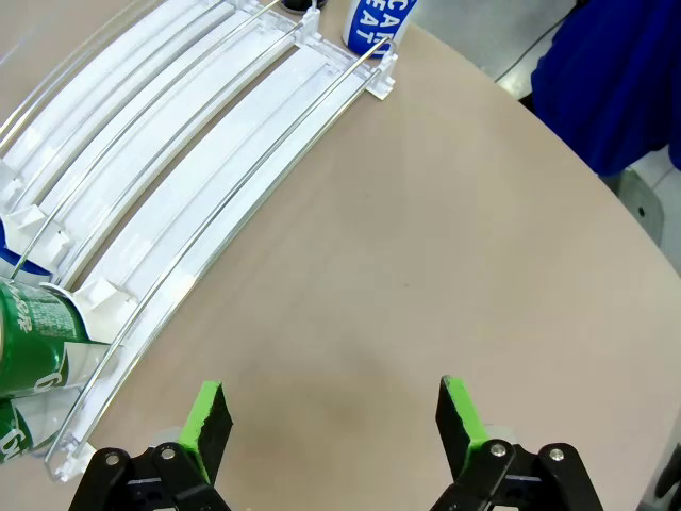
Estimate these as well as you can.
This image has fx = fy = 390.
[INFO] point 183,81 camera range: 26.4 centimetres.
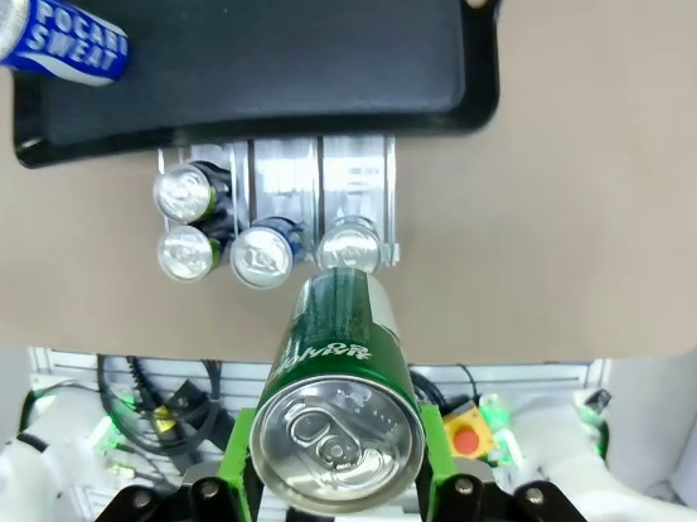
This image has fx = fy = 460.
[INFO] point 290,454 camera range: 11.2 centimetres.
